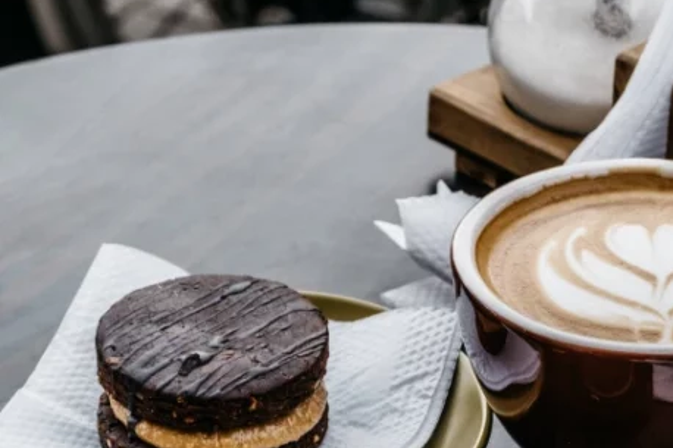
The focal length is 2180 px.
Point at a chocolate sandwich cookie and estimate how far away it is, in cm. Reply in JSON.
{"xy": [210, 381], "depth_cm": 69.1}
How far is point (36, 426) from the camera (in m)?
0.726
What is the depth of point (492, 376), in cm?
69.9
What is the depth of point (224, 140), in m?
0.955
